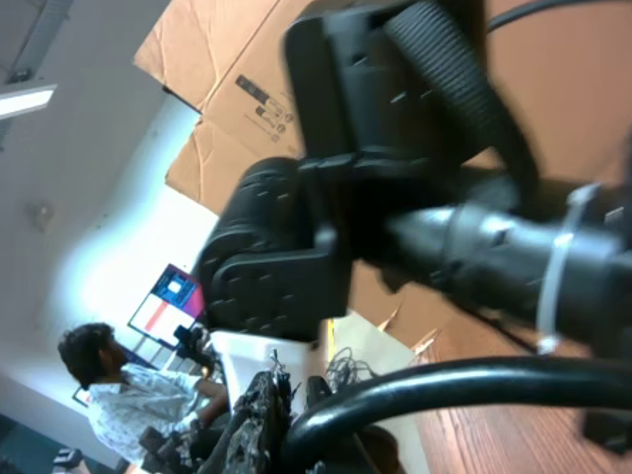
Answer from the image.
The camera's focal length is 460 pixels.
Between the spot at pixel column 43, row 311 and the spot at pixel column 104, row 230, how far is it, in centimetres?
approx. 110.9 cm
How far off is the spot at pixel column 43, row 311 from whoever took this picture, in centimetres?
approx. 437.1 cm
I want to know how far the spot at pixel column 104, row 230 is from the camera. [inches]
approx. 161.0 in
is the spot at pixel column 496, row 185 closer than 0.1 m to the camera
no
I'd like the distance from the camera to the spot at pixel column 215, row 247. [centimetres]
approx. 20.4 cm
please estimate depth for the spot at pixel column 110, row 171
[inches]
approx. 152.6 in
